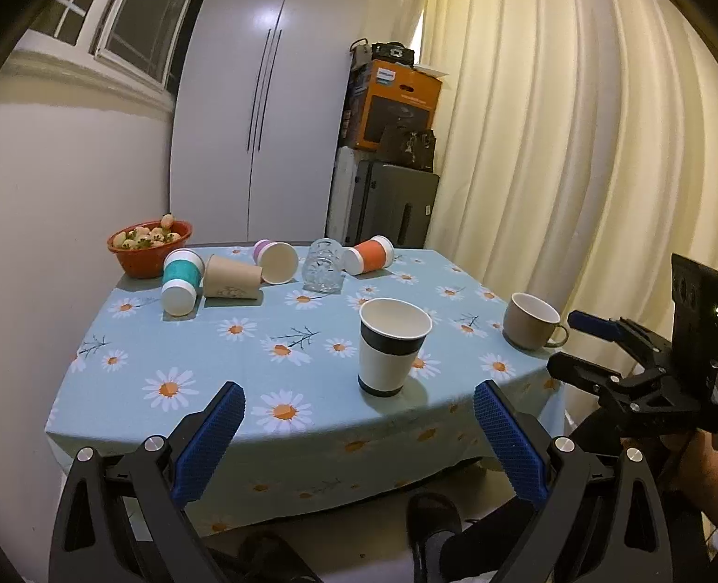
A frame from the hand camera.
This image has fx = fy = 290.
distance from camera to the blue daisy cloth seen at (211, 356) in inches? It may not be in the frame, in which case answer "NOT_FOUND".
Roughly 12.2 inches.
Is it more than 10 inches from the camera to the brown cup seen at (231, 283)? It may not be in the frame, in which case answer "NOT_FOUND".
Yes.
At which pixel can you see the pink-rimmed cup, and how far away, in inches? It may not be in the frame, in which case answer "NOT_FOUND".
(277, 261), 19.0 inches
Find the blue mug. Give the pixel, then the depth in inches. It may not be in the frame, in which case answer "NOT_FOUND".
NOT_FOUND
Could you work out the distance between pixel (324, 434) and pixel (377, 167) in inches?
Roughly 51.5 inches.
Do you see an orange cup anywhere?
Yes.
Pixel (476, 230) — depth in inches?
Roughly 49.2 inches.
